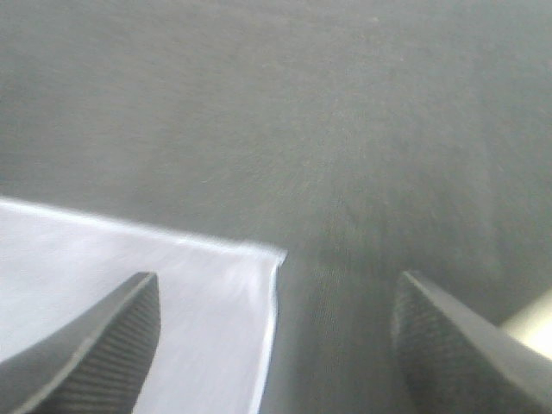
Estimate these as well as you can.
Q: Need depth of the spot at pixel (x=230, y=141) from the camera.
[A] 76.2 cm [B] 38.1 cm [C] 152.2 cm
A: B
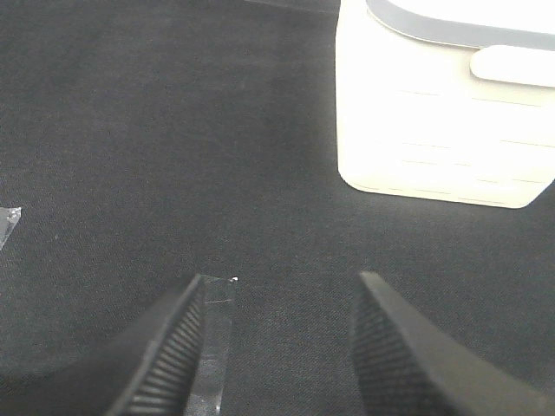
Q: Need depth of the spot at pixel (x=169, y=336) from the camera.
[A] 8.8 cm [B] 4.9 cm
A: A
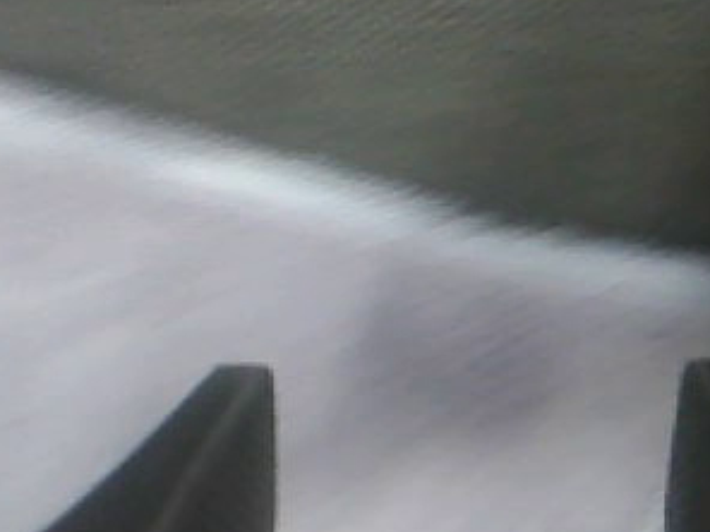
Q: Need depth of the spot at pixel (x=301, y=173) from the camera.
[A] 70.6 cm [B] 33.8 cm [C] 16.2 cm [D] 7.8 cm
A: C
